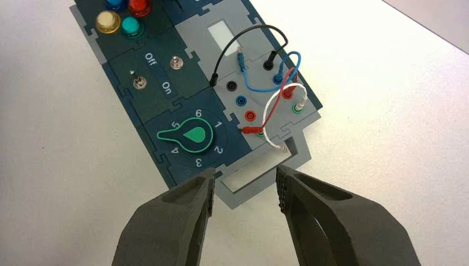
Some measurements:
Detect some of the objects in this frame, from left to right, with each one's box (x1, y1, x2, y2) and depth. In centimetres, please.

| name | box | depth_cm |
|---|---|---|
| gray control panel board | [71, 0, 322, 208] | 27.3 |
| yellow push button | [96, 11, 121, 34] | 30.8 |
| teal push button | [121, 17, 144, 39] | 30.6 |
| teal push button | [157, 117, 214, 154] | 27.1 |
| black cable | [210, 24, 288, 86] | 30.0 |
| red cable | [242, 68, 295, 134] | 27.3 |

